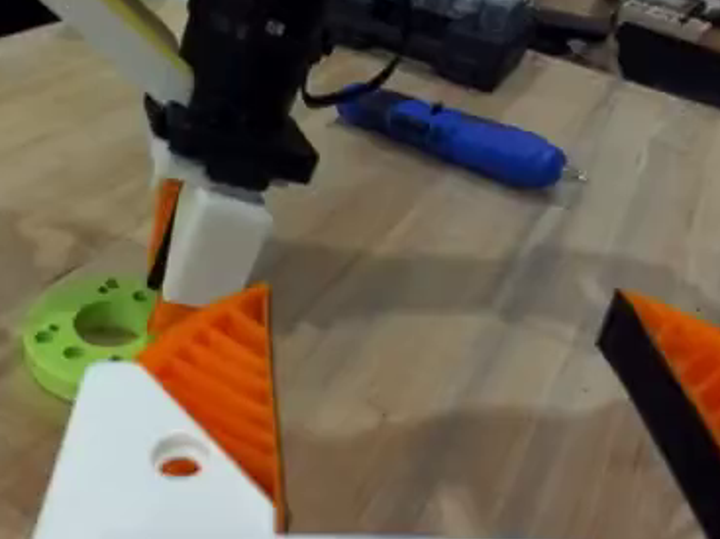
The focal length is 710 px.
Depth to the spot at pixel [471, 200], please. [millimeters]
608 mm
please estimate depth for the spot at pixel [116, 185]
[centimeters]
51.7 cm
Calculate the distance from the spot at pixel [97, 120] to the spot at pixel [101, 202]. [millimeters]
131 mm
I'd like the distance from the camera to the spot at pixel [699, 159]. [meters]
0.778 m
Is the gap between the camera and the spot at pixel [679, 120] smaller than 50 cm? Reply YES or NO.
NO
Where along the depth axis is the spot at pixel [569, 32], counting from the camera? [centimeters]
136.1 cm
